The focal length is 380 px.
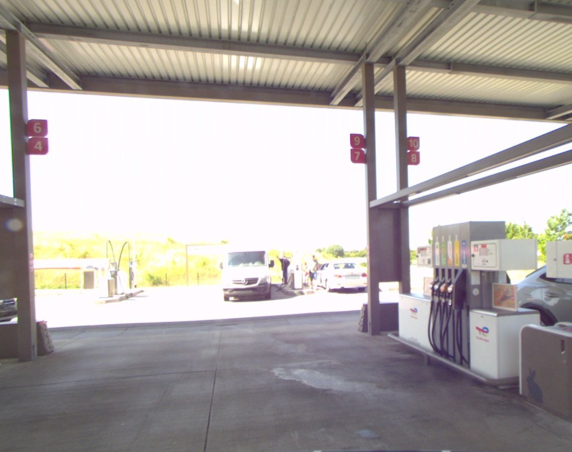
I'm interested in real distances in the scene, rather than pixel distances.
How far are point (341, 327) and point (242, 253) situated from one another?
26.9 feet

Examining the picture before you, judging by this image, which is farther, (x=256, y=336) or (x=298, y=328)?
(x=298, y=328)

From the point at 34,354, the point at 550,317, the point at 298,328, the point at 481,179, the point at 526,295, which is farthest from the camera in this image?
the point at 298,328

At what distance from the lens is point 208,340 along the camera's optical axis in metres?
8.55

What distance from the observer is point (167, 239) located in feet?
198

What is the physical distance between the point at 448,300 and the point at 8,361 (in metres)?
7.45

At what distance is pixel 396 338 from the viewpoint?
7.62m

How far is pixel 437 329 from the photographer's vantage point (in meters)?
5.20

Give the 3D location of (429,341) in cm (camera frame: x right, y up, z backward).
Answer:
(209, -167, -522)

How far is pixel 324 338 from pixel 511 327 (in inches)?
177

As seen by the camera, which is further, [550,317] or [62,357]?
[62,357]

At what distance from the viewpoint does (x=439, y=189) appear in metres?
4.89

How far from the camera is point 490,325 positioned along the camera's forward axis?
4318 millimetres

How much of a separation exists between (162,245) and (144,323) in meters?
44.4

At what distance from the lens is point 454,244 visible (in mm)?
4792

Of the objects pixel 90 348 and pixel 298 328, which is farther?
pixel 298 328

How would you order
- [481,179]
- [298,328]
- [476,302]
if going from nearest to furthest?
[481,179], [476,302], [298,328]

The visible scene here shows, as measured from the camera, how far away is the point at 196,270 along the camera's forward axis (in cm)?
4387

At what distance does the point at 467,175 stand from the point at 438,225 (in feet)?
114

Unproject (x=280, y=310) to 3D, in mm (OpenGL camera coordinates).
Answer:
(-123, -2925, -12970)

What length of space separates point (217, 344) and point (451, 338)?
16.2 ft

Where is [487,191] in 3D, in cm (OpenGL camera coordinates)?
(272, 45, -496)

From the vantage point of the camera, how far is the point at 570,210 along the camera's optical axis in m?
31.7
